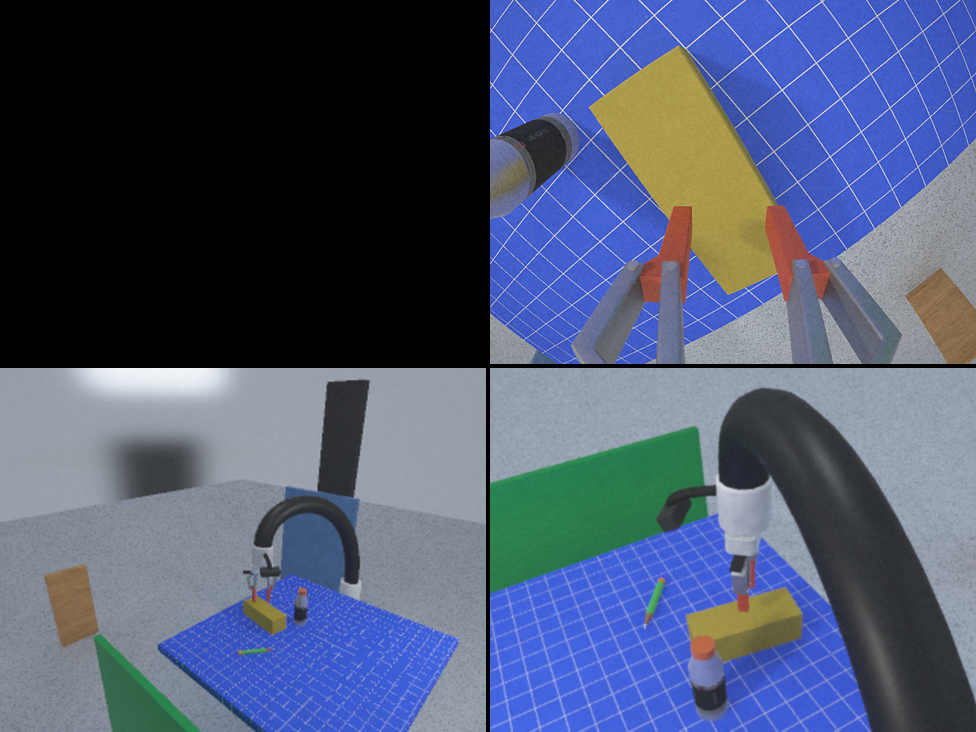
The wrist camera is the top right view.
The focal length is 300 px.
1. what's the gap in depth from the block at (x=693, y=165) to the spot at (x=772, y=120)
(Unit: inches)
approximately 2.1 in
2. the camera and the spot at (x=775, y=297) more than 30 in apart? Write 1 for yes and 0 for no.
1
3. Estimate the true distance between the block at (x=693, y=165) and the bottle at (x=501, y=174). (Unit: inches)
approximately 4.4 in
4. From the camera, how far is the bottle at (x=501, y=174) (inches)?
approximately 4.9 in
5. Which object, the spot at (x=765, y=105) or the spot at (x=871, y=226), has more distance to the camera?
the spot at (x=871, y=226)
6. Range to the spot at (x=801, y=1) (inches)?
approximately 7.6 in
